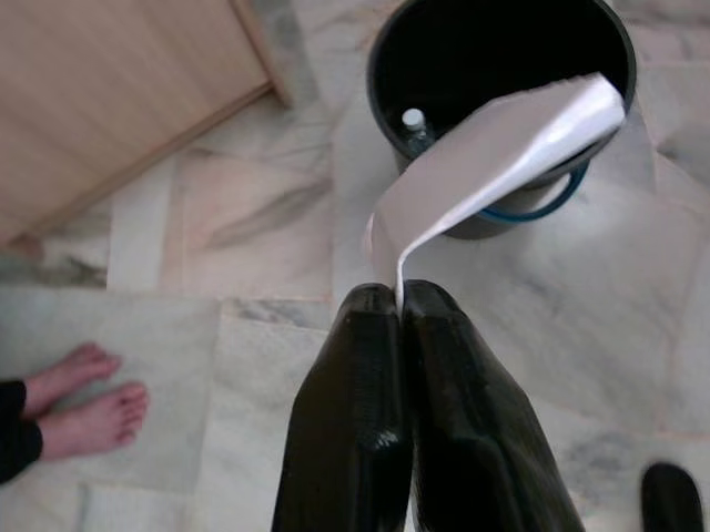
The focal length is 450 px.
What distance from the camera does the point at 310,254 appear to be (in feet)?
2.599

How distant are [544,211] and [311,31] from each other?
623 millimetres

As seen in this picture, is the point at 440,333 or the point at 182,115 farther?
the point at 182,115

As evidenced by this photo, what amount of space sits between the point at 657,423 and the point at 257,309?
2.135 ft

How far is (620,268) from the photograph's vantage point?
2.375 feet

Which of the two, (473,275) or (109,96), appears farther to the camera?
(473,275)

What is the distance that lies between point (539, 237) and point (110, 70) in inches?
27.08

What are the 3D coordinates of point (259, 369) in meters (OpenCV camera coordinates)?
(-0.168, 0.178, 0.755)

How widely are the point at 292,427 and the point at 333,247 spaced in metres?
0.729

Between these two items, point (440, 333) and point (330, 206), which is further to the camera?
point (330, 206)

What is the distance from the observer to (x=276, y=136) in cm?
86.0

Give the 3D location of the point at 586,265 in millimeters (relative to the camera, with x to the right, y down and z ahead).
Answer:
(373, 2, 731)

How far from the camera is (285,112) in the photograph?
0.870 m

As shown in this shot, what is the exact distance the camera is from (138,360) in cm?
79.4

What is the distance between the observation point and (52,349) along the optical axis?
835 millimetres

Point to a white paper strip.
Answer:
[499, 155]

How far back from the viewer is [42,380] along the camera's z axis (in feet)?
2.508

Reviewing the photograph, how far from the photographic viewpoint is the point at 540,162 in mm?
83
